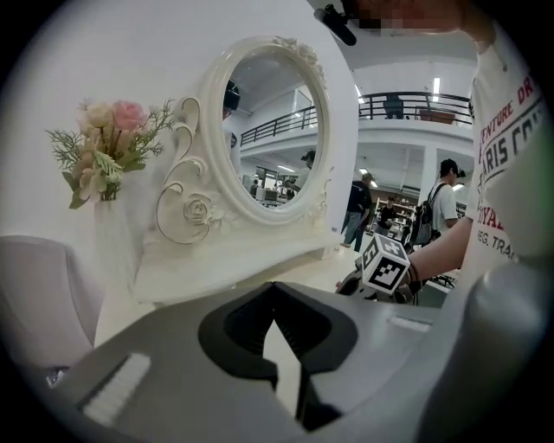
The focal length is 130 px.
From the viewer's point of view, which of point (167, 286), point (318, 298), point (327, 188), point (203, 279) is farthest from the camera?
point (327, 188)

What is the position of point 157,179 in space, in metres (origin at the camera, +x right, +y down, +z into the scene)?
(-0.222, -0.077, 0.192)

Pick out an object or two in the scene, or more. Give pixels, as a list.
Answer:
- oval mirror (275,120)

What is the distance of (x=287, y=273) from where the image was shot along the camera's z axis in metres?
0.41

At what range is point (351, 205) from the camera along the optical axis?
2300 mm

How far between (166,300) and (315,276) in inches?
15.97

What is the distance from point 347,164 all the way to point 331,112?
1.315ft

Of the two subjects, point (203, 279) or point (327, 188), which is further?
point (327, 188)

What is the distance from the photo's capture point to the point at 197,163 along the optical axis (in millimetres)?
228

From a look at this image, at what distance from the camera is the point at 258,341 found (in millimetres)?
79

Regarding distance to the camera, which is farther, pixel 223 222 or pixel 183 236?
pixel 223 222

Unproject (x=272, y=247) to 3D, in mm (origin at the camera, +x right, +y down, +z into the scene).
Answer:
(-7, 78, 377)

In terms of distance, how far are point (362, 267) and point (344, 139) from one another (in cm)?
74.2

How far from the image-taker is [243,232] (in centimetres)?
36.0

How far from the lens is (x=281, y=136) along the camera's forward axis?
344.5cm

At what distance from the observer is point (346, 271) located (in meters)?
0.46

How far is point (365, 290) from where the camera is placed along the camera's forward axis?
0.683 ft

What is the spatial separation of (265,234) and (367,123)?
3.33m
